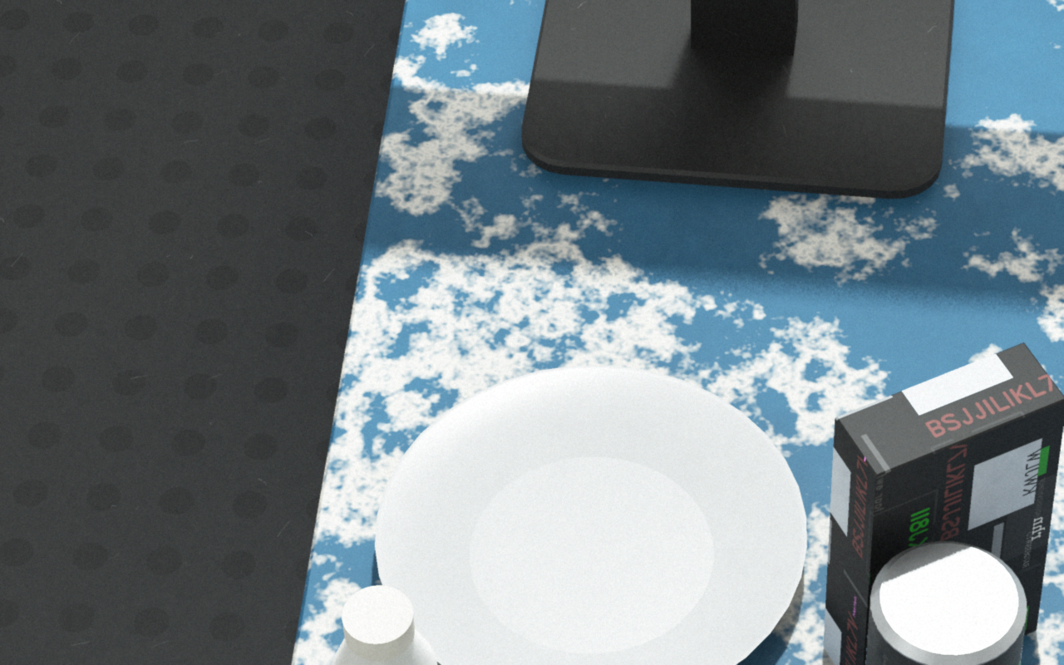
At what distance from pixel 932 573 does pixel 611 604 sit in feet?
0.640

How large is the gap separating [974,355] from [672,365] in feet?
0.490

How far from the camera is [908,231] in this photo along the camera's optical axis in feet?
5.671

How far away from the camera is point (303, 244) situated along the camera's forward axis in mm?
2596

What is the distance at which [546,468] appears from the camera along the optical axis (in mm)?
1633

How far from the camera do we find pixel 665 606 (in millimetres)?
1577

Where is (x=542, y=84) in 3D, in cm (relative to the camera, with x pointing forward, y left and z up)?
(179.2, -0.6, 13.1)

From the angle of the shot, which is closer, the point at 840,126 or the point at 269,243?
the point at 840,126

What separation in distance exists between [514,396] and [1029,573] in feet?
0.894

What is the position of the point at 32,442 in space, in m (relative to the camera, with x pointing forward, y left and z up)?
(2.479, 0.366, -0.081)

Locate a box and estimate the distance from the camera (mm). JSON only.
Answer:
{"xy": [943, 482], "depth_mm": 1439}

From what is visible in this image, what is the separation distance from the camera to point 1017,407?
1.433 m

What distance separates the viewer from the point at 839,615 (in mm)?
1525

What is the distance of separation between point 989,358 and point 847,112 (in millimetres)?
345

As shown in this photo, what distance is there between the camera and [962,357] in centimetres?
167.3

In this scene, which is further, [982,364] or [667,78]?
[667,78]

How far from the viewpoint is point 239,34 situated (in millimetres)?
2747
